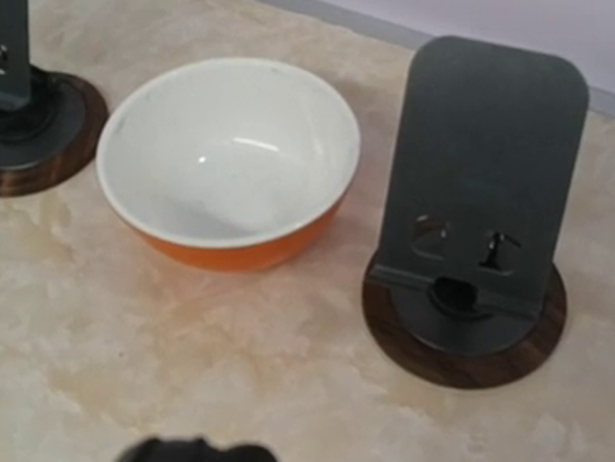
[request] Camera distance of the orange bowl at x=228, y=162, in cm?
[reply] ~41.6 centimeters.
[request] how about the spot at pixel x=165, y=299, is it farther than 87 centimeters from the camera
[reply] No.
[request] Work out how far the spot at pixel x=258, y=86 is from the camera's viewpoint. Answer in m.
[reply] ~0.409 meters.
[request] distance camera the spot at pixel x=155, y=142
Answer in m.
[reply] ~0.401 meters.
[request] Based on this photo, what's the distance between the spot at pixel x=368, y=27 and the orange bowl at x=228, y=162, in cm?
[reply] ~16.3 centimeters.
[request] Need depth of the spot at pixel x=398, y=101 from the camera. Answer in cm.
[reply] ~47.0 centimeters.
